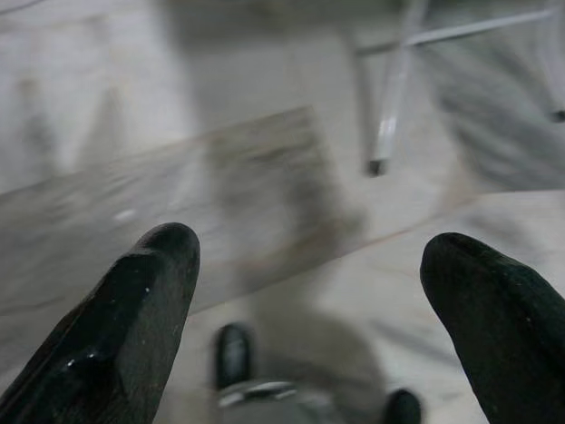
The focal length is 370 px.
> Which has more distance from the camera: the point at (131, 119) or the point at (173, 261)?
point at (131, 119)
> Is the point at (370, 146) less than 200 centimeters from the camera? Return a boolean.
true
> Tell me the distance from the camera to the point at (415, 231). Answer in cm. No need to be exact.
74
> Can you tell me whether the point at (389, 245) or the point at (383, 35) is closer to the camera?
point at (389, 245)
